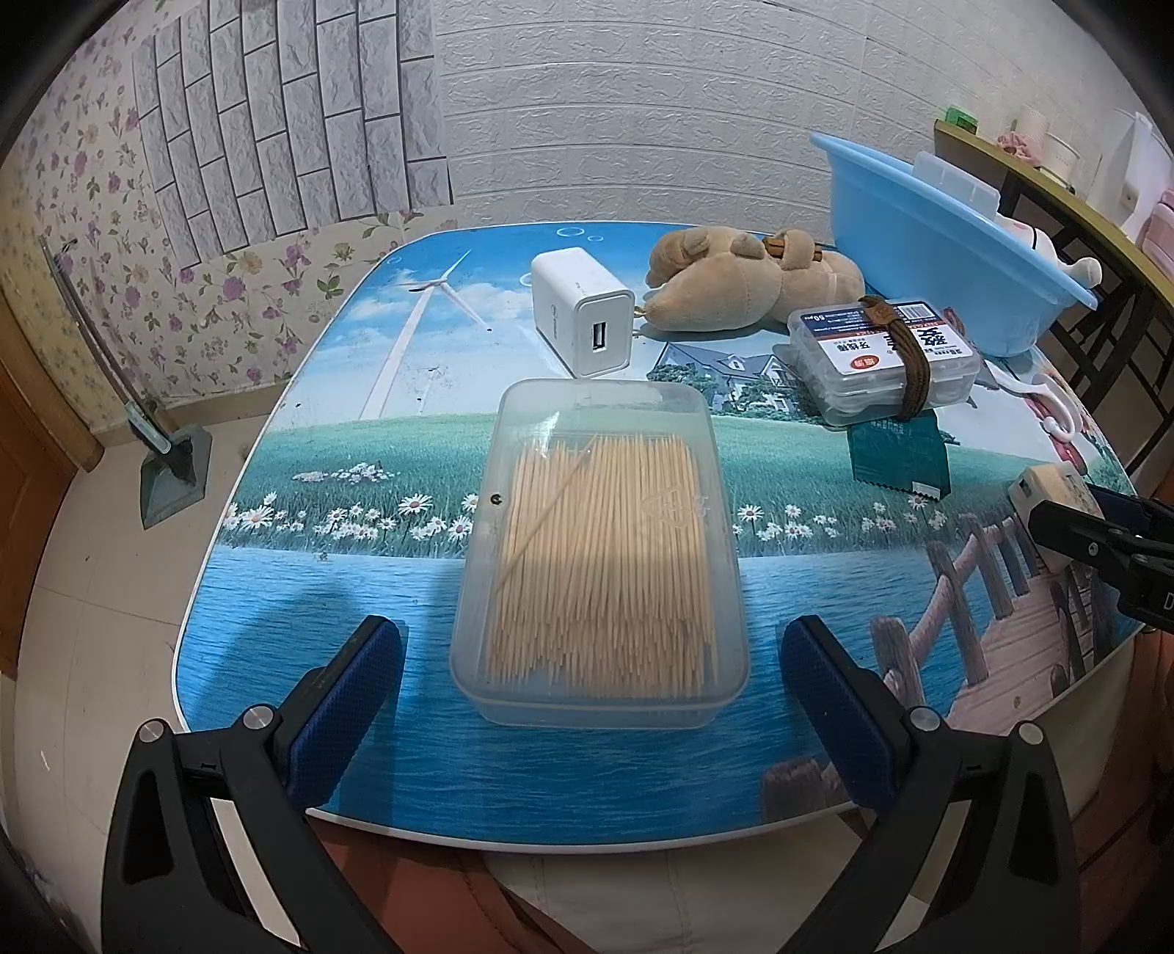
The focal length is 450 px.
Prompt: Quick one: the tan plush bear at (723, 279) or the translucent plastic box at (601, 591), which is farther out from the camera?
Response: tan plush bear

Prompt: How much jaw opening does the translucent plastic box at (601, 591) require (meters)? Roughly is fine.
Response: 0.08

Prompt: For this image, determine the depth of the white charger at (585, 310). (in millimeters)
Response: 150

